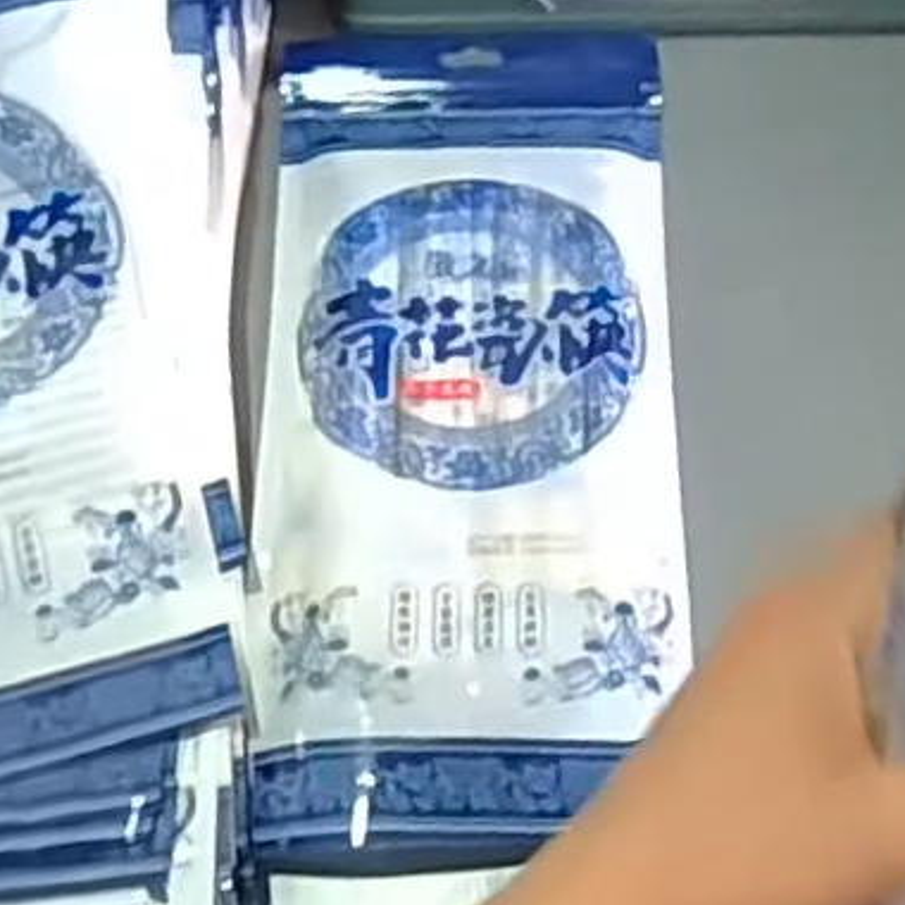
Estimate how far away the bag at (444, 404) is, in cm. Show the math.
Endpoints: (449, 34), (449, 869)
Real size ~ 28.9 cm
Apparent size = 869 - 34 = 835 px
Focal length ~ 1440 px
Distance = focal length * real size / apparent size = 1440 * 28.9 / 835 = 49.8 cm
